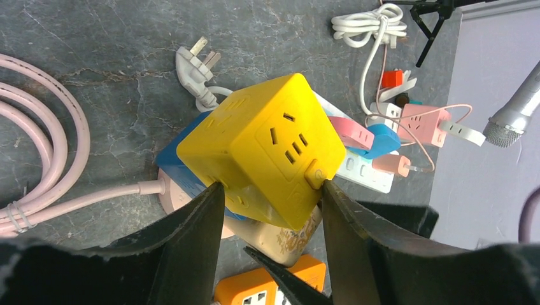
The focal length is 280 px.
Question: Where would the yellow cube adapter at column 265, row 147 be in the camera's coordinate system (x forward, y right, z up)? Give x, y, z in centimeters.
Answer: (12.1, -0.4, 0.3)

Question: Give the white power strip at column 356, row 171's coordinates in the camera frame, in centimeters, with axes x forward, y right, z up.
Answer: (40.3, 12.1, -2.7)

